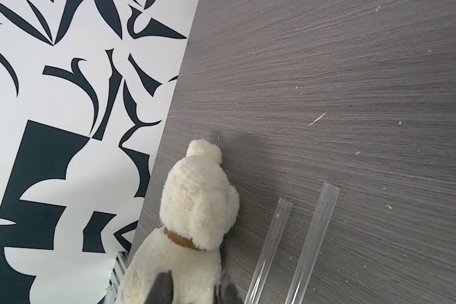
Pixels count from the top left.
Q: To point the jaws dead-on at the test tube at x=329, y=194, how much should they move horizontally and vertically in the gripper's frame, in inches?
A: 5.1 inches right / 3.4 inches down
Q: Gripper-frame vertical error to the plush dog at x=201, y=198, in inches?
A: 4.4 inches down
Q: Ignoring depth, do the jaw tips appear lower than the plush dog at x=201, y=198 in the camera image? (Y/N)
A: Y
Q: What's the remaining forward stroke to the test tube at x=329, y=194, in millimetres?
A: Approx. 158 millimetres
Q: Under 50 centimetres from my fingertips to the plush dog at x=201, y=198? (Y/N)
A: Y
